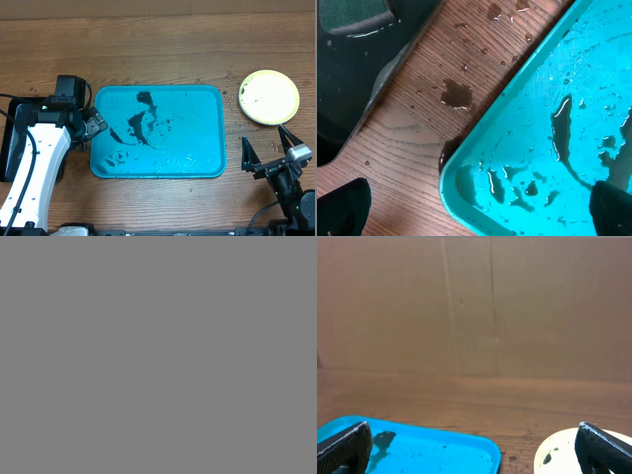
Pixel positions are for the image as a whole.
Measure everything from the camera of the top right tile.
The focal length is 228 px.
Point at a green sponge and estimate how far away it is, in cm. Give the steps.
Position in the image: (351, 10)
Edges: (319, 9), (389, 9)
Span in pixels = 389 - 319 = 70 px
Real span: about 5.1 cm
Distance from the camera = focal length * real span / span in pixels = 228 * 5.1 / 70 = 16.6 cm
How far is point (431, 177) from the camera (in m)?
0.23
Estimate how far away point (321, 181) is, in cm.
23.0
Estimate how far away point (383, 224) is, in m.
0.24
